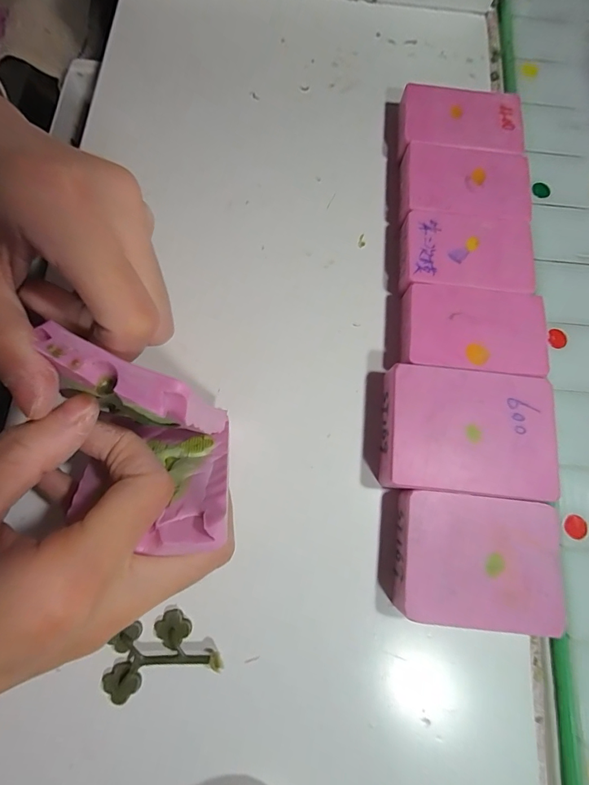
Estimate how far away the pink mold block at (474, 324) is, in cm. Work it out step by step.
Edges: (401, 322), (547, 337)
Actual size: about 7.4 cm
Size in the image = sqrt((547 - 401)^2 + (337 - 322)^2) = 147 px
Focal length: about 390 px
Depth = focal length * actual size / size in the image = 390 * 7.4 / 147 = 19.6 cm
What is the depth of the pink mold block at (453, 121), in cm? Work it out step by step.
Edges: (398, 121), (521, 114)
Actual size: about 7.3 cm
Size in the image = sqrt((521 - 398)^2 + (121 - 114)^2) = 123 px
Depth = focal length * actual size / size in the image = 390 * 7.3 / 123 = 23.1 cm
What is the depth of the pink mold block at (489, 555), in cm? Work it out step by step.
Edges: (395, 563), (561, 563)
Actual size: about 7.3 cm
Size in the image = 561 - 395 = 166 px
Depth = focal length * actual size / size in the image = 390 * 7.3 / 166 = 17.2 cm
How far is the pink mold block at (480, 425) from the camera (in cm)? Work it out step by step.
Edges: (383, 433), (556, 433)
Actual size: about 8.2 cm
Size in the image = 556 - 383 = 173 px
Depth = focal length * actual size / size in the image = 390 * 8.2 / 173 = 18.5 cm
